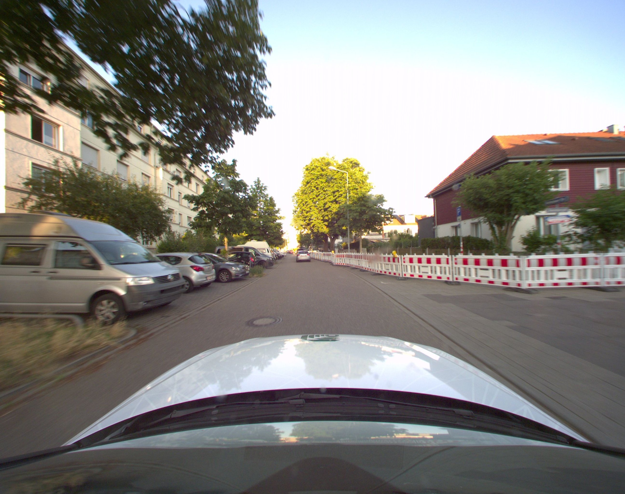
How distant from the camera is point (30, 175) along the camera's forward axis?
11580 millimetres

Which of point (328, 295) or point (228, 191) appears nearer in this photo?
point (328, 295)

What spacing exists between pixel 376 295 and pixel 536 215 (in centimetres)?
1285

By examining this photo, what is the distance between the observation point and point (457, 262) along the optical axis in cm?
883

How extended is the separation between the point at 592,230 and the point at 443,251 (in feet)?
25.3

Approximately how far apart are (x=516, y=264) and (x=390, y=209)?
1385cm

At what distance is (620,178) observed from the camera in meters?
13.4

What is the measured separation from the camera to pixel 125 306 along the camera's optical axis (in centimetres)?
510

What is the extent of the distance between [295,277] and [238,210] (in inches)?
277

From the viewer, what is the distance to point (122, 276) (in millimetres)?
5064

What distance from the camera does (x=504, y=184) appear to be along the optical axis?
10.9 m

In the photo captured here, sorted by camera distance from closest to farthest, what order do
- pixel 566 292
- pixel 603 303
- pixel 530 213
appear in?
1. pixel 603 303
2. pixel 566 292
3. pixel 530 213

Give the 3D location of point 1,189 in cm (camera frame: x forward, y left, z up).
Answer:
(1242, 1674, 294)

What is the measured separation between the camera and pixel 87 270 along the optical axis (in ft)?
16.6

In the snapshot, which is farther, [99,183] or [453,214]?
[453,214]

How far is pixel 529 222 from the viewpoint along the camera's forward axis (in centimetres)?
1321

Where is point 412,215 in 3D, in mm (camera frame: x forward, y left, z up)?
(53098, -21762, 6872)

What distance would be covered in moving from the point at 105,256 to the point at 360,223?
57.9 feet

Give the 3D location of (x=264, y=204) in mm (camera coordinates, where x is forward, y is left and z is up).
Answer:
(28154, 6274, 4919)

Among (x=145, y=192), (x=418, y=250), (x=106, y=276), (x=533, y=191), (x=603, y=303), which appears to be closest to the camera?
(x=106, y=276)

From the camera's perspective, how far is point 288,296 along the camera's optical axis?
7.36 m

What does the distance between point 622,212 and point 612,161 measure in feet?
22.0

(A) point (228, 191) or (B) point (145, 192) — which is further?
(B) point (145, 192)
